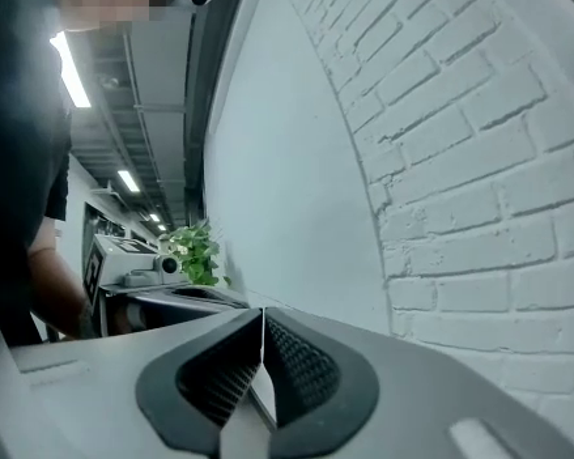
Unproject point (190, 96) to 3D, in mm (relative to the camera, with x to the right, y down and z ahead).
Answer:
(-1272, -1776, 2109)

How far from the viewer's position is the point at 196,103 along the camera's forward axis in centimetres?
225.6

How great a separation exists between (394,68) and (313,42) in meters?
0.332

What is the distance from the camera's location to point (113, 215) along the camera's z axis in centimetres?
483.0

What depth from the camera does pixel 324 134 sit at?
1.606 feet

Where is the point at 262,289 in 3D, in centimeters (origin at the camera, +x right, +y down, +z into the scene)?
(-13.3, 33.2, 106.0)

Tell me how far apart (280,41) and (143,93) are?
105.81 inches

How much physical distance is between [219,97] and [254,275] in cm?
158.8

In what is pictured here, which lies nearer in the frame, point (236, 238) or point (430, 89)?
point (430, 89)

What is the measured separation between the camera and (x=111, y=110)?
7.573ft

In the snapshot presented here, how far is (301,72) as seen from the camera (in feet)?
1.746

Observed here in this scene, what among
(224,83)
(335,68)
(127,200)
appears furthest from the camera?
(127,200)

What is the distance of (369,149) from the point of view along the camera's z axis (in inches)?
14.85

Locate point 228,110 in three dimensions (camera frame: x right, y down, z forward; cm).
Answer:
(-48.7, -100.5, 144.9)

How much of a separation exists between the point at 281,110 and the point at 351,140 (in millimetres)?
399

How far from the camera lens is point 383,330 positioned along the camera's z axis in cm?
39.2

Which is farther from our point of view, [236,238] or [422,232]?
[236,238]

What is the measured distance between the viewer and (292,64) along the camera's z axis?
567 millimetres

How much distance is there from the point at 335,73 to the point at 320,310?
668 mm

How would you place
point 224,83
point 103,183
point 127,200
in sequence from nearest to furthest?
point 224,83
point 103,183
point 127,200

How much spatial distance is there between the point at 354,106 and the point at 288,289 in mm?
663

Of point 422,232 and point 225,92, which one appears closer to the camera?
point 422,232

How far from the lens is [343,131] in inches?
17.02
